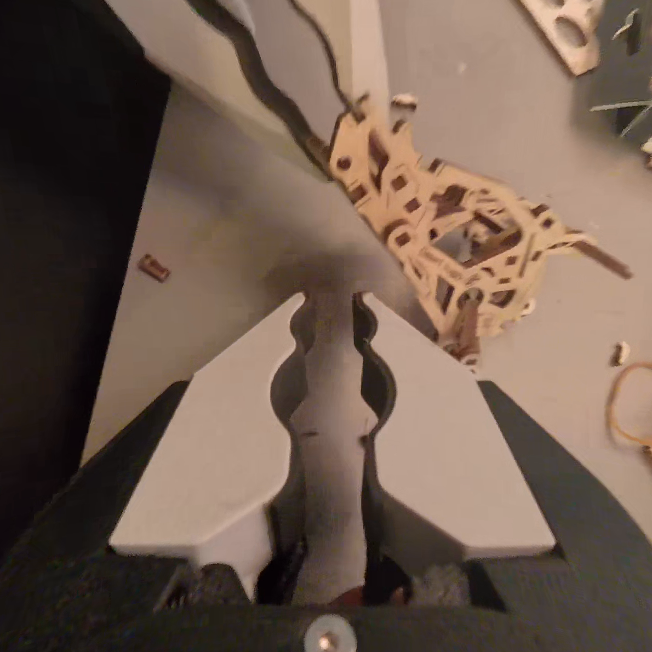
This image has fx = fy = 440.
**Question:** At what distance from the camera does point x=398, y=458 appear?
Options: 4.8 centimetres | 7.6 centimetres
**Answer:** 7.6 centimetres

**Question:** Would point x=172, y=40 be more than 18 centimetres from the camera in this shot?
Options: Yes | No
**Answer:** No

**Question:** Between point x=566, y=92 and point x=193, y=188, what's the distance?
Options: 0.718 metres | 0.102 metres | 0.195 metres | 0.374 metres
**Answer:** 0.195 metres

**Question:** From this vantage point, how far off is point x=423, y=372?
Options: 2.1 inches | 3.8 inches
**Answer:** 3.8 inches

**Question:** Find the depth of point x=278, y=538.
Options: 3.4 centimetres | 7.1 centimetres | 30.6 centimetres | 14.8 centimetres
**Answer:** 7.1 centimetres

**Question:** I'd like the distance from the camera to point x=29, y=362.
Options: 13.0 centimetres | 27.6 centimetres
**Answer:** 13.0 centimetres

